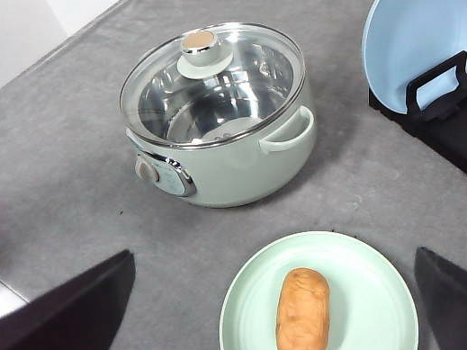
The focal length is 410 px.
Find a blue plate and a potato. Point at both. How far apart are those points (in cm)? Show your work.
Blue plate: at (424, 19), depth ≈ 55.7 cm
Potato: at (301, 327), depth ≈ 39.0 cm
Offset in the image plane ≈ 39.5 cm
Depth offset = 55.7 − 39.0 = 16.7 cm
Straight-line distance = √(offset in the image plane² + depth offset²) = √(39.5² + 16.7²) = 42.9 cm
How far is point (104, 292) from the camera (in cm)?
10.1
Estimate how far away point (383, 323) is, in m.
0.417
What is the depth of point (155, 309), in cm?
47.5
